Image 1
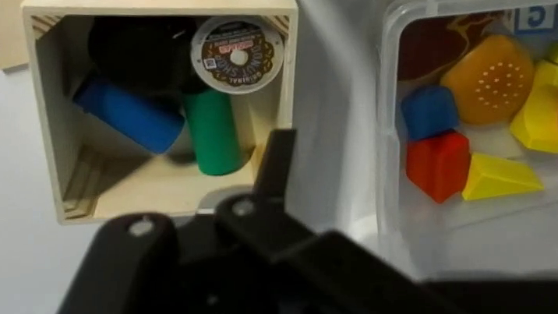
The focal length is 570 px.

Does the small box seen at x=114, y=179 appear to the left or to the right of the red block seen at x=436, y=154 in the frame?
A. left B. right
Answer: A. left
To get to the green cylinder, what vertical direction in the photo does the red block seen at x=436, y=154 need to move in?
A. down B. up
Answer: B. up
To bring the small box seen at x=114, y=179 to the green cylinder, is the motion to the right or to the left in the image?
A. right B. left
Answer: A. right
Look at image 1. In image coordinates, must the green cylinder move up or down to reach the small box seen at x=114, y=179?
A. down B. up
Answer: A. down
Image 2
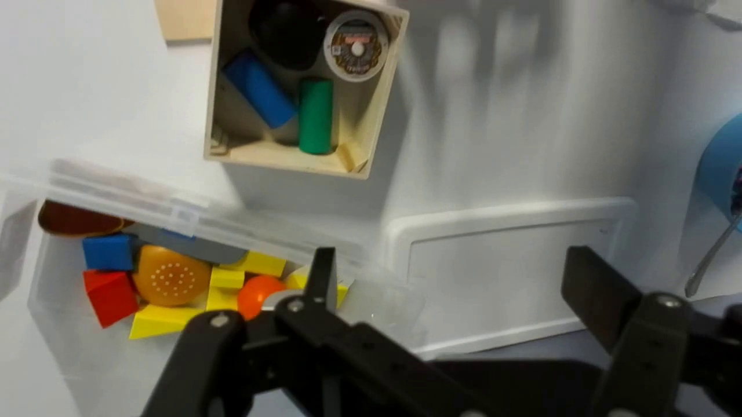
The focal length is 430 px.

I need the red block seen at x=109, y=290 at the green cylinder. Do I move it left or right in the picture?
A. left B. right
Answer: B. right
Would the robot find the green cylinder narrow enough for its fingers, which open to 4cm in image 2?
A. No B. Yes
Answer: B. Yes
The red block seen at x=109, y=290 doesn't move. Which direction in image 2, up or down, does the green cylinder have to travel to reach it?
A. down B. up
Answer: A. down
